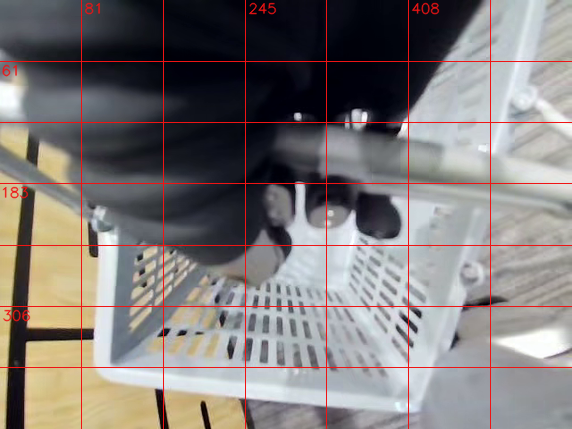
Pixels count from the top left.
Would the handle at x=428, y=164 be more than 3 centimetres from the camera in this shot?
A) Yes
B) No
A) Yes

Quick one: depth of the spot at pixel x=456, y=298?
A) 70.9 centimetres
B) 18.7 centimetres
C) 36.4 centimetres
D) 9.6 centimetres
B) 18.7 centimetres

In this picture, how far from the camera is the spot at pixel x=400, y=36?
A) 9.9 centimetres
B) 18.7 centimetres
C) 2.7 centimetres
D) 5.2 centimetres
D) 5.2 centimetres

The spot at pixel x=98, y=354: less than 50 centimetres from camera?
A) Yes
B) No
A) Yes

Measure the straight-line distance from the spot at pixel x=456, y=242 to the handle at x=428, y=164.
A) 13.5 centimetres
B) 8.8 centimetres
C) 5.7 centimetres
A) 13.5 centimetres

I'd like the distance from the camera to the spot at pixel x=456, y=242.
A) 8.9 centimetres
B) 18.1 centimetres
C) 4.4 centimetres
B) 18.1 centimetres

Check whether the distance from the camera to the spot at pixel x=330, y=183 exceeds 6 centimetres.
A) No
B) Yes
B) Yes

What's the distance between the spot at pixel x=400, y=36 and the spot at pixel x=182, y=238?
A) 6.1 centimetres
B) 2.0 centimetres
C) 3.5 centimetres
A) 6.1 centimetres

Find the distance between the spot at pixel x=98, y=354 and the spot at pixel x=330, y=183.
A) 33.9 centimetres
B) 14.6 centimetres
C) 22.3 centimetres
C) 22.3 centimetres

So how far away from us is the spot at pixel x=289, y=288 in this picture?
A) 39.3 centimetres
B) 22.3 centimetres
A) 39.3 centimetres

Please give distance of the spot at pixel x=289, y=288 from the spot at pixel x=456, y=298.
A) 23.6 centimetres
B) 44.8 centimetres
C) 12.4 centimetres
A) 23.6 centimetres

